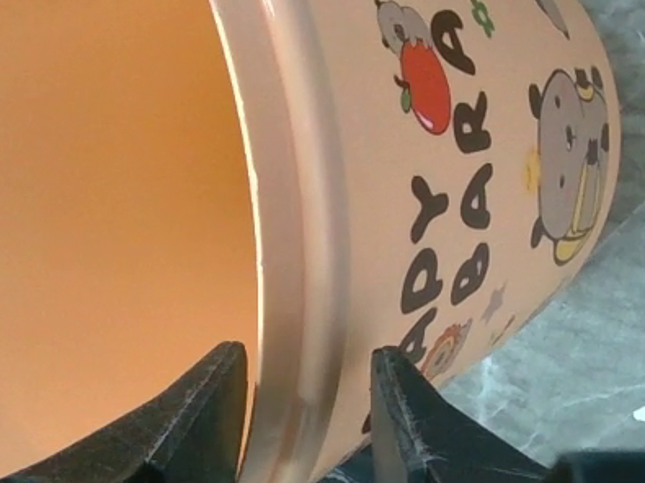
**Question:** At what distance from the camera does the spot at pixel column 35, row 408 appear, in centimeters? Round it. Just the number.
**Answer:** 27

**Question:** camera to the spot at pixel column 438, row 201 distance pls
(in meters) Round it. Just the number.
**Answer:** 0.17

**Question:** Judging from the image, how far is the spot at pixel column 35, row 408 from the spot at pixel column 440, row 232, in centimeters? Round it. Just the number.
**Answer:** 18

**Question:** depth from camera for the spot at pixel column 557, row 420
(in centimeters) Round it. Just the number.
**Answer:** 39

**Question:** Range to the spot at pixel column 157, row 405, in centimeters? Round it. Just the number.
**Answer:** 10

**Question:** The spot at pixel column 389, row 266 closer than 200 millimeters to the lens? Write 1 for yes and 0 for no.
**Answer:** 1

